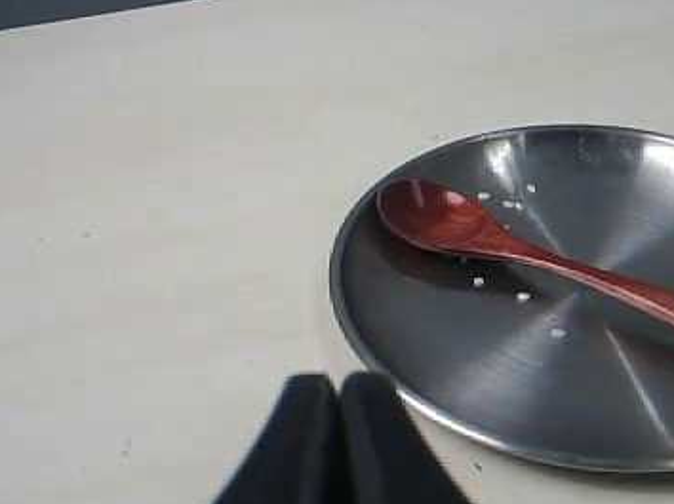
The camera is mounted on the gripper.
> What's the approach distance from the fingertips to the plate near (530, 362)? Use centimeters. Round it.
about 20 cm
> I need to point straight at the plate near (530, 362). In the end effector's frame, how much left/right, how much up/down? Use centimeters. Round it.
7 cm to the right, 11 cm down
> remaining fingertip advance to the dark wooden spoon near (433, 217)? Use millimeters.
about 275 mm
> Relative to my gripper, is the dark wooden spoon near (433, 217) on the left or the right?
right
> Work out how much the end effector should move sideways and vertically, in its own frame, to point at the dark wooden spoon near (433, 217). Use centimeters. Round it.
4 cm to the right, 8 cm down
